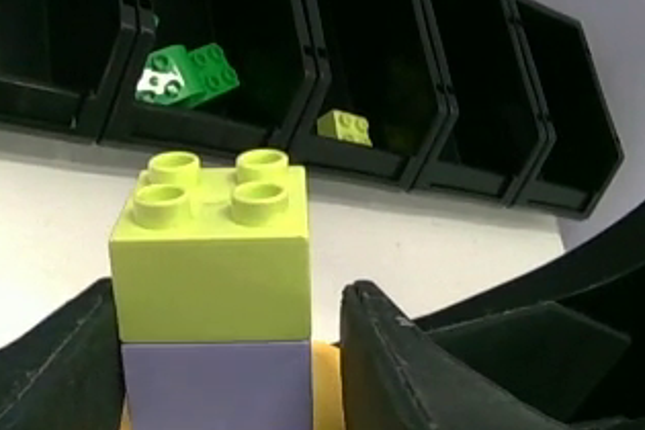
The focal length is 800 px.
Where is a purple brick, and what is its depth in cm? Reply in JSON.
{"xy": [189, 388], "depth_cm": 13.4}
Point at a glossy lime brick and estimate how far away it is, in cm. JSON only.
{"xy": [211, 242], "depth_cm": 12.4}
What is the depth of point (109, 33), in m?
0.395
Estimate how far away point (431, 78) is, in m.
0.544
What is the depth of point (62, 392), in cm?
10.1
